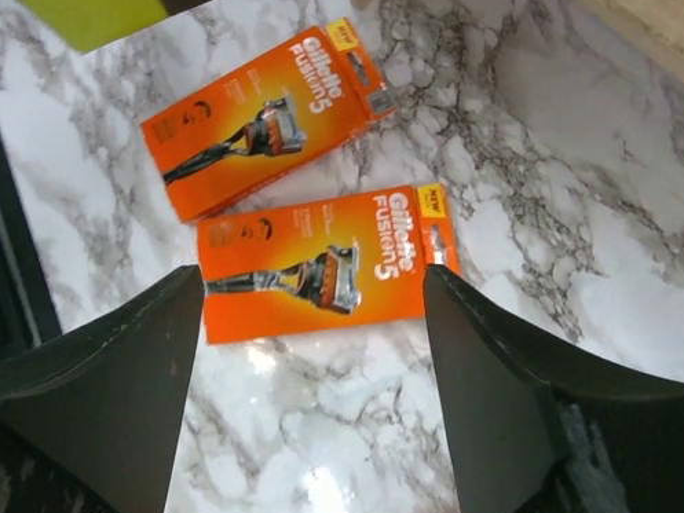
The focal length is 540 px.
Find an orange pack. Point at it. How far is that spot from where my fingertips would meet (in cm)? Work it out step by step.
Where the fingertips would meet: pixel (311, 278), depth ~ 14.9 cm
Orange pack: pixel (340, 262), depth ~ 41.4 cm
Forward = object depth - fingertip depth = 41.4 - 14.9 = 26.5 cm
Right of the fingertips ~ 1.1 cm
Down from the fingertips ~ 2.3 cm
Distance = sqrt(forward**2 + right**2 + down**2) = sqrt(26.5**2 + 1.1**2 + 2.3**2) = 26.6 cm
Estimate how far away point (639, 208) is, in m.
0.407
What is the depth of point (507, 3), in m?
0.456
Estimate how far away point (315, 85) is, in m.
0.447
